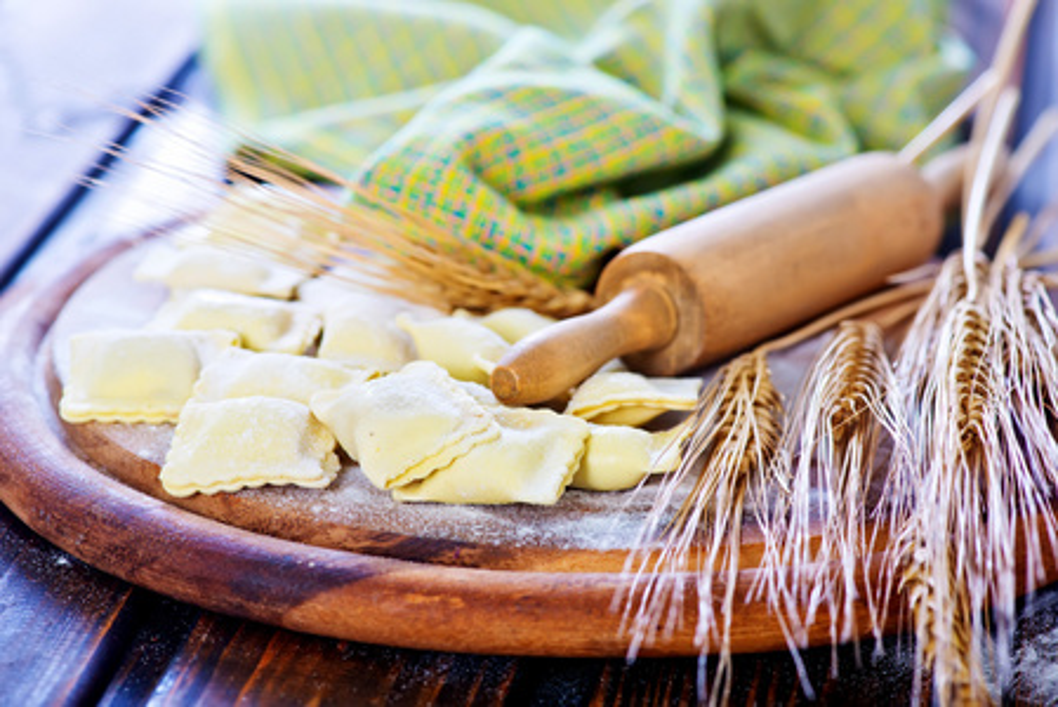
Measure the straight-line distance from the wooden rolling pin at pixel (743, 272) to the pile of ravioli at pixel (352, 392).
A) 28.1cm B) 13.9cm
B
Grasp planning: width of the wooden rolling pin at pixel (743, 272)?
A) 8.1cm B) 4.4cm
B
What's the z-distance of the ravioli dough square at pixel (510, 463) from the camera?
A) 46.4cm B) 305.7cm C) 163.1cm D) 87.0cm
A
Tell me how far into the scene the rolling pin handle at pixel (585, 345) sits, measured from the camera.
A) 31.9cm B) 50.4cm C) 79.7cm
B
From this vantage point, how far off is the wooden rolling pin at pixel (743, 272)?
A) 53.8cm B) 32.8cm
A
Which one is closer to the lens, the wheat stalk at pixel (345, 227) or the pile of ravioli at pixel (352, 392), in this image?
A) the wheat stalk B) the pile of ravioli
B
